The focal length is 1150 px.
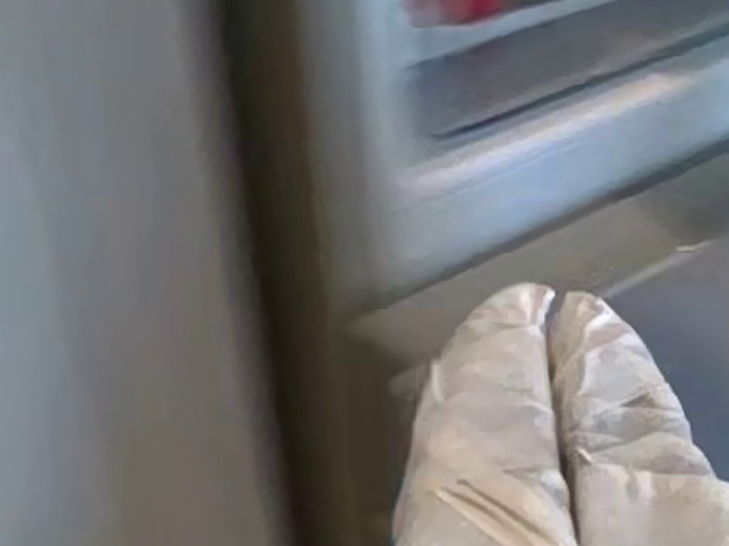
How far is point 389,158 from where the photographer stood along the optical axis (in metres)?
0.488

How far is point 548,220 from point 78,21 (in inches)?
10.60

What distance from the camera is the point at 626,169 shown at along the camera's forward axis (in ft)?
1.934

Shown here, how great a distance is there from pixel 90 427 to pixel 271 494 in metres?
0.121

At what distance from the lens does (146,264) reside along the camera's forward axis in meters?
0.451

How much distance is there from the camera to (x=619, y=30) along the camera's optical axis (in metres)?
0.591

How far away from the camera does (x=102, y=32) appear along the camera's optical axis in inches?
15.64

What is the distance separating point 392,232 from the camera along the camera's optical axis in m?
0.507

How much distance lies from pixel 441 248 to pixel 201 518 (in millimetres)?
169

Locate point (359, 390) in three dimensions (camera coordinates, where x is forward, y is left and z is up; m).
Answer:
(0.504, 0.002, -0.052)

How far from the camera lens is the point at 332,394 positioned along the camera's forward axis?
516mm

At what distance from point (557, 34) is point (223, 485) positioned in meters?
0.269

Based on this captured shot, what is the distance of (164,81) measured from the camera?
421 millimetres

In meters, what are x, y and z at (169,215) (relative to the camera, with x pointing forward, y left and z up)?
(0.449, 0.074, 0.021)

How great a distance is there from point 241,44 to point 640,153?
0.236 metres

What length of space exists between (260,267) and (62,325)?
3.93 inches

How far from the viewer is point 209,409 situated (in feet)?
1.665

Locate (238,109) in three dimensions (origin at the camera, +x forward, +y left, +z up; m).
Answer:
(0.469, 0.050, 0.064)
